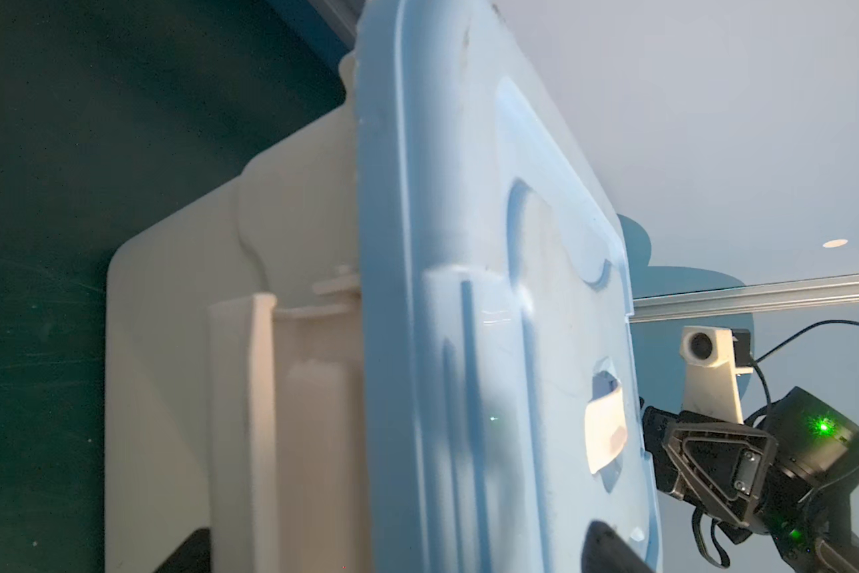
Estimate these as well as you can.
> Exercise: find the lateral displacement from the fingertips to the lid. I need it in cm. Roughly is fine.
right by 2 cm
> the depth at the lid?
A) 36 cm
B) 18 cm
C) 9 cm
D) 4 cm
C
